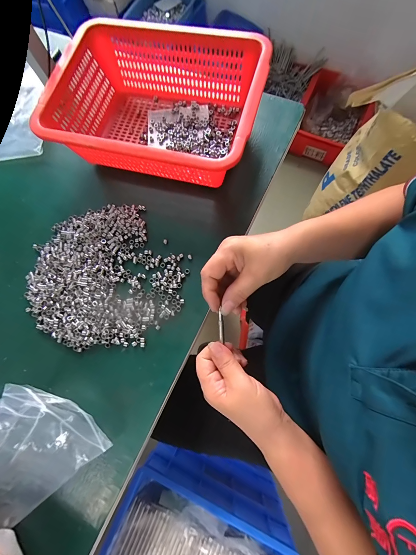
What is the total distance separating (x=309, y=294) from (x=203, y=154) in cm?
29.2

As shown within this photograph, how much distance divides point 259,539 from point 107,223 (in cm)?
74.0

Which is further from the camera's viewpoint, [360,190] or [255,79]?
[360,190]

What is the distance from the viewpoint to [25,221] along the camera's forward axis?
423mm

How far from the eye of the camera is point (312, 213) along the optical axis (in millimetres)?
1108

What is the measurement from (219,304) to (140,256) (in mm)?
164

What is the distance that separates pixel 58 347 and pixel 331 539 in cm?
38.8

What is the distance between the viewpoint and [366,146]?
0.758 m

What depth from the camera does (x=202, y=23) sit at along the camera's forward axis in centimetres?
133.7

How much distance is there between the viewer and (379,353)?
0.634ft

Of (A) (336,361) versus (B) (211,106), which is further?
(B) (211,106)

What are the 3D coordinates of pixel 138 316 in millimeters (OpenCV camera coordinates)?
(-101, 57, 357)

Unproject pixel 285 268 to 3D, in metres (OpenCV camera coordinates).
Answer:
(0.089, -0.010, 0.282)

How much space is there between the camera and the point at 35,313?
366mm

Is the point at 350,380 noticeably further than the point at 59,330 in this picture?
No

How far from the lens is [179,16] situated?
130.8cm

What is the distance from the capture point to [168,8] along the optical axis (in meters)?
1.286

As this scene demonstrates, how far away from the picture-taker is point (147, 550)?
550 millimetres

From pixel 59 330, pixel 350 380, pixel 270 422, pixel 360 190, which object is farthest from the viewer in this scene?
pixel 360 190

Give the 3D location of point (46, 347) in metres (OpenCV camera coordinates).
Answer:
(-0.233, 0.101, 0.355)

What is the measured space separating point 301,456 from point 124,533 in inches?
22.72

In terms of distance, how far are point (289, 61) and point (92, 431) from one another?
5.993 feet

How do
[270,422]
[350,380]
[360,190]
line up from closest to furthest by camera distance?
[350,380], [270,422], [360,190]
